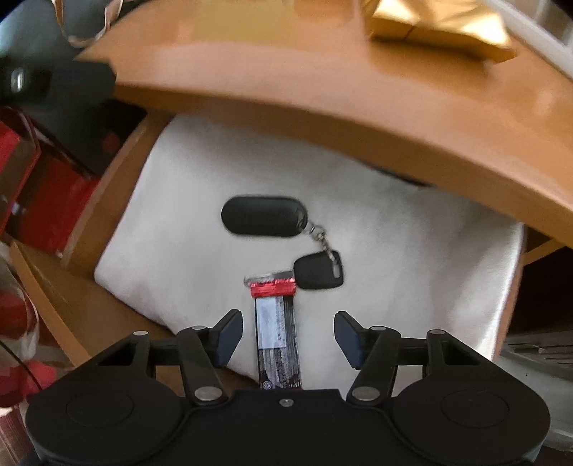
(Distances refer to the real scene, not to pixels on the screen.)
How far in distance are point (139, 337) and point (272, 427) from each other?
0.06m

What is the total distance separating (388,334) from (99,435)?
0.306 feet

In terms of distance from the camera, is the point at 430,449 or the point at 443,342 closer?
the point at 430,449

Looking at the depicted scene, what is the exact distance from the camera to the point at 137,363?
6.4 cm

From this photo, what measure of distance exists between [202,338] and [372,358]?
0.06m

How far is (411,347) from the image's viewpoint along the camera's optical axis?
0.08m

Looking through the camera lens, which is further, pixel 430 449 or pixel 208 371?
pixel 208 371

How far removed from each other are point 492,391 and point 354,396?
36 mm

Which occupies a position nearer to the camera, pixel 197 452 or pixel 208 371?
pixel 197 452

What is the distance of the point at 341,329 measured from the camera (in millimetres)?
115

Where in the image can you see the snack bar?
(277,335)

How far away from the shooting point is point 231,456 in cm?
3.7

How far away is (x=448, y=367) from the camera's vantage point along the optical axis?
6.0 cm

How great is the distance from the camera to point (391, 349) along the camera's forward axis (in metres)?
0.08

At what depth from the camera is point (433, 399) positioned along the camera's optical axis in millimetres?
48

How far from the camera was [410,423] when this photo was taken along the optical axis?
1.64 inches

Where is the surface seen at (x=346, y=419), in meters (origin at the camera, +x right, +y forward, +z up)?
(0.012, 0.047, -0.035)

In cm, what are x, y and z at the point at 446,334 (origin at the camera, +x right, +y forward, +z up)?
(5.7, 8.1, -3.0)
